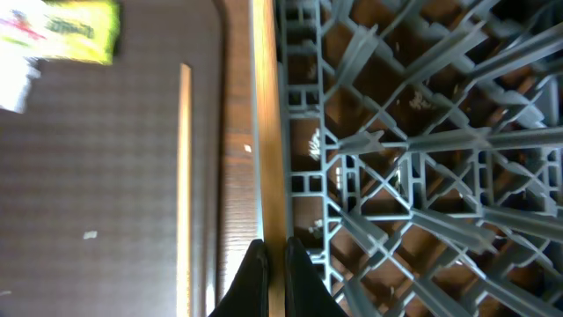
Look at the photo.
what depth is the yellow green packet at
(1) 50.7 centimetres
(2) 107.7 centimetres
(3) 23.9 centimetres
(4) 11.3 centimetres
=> (3) 23.9 centimetres
